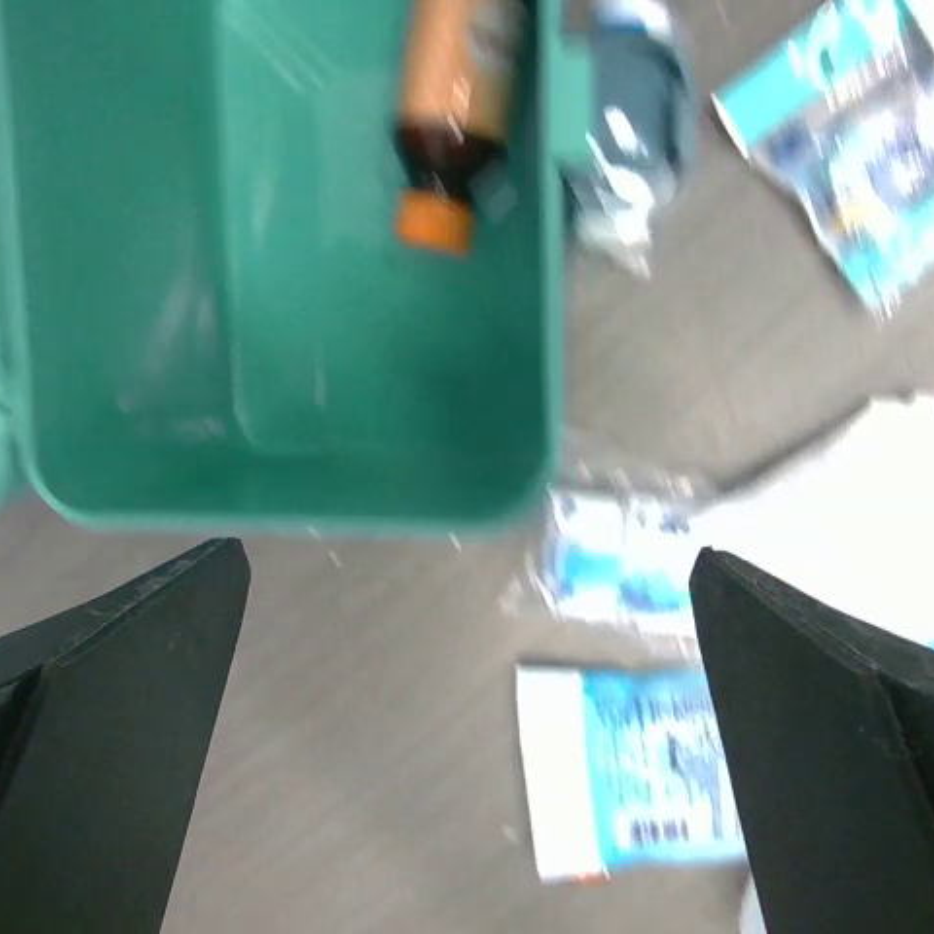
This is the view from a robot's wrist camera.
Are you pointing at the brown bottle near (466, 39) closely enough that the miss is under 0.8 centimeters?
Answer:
no
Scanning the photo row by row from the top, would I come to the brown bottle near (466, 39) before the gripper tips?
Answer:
yes
